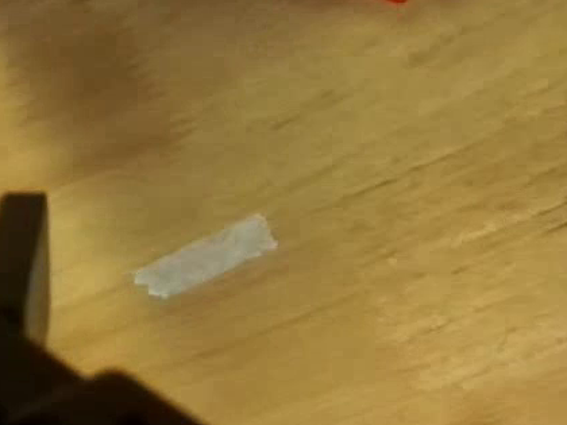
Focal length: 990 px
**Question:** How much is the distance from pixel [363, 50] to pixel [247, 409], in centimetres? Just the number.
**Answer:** 11.8

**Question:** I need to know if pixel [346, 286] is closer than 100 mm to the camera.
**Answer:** Nope.

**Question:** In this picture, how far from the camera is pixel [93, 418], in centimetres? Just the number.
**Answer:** 9.1

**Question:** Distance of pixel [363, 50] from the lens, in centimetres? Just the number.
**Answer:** 25.5

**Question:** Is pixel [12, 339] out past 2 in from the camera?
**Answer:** Yep.

